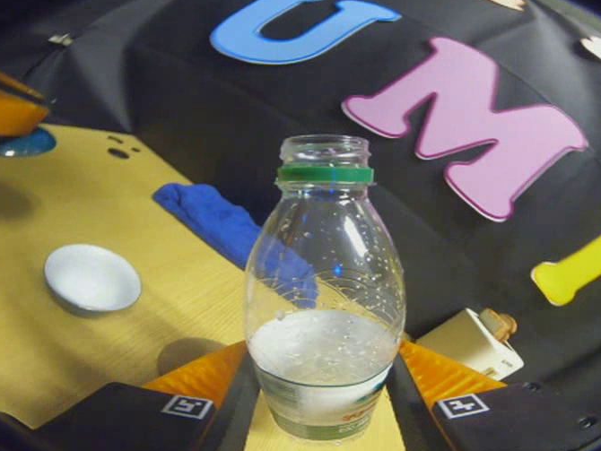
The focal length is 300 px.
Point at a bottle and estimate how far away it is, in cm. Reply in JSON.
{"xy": [323, 268], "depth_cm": 9.5}
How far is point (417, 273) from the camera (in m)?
0.608
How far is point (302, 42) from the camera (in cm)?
47.5
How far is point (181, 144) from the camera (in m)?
0.641
